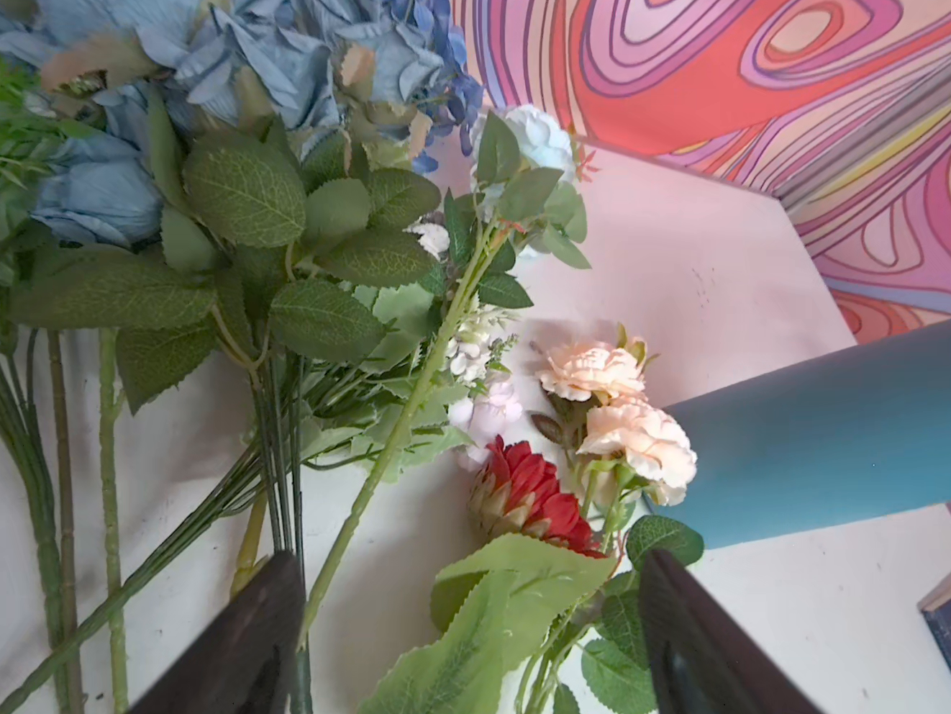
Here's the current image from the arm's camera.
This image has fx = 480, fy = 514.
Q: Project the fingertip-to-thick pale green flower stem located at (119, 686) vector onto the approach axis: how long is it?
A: approx. 0.045 m
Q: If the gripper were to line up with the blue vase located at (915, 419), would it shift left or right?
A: right
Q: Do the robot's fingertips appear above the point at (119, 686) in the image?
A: yes
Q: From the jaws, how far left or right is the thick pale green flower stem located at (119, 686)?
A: left 0.134 m
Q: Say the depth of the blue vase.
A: approx. 0.230 m
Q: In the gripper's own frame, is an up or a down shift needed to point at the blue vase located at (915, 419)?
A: down
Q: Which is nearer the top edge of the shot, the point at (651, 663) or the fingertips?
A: the fingertips
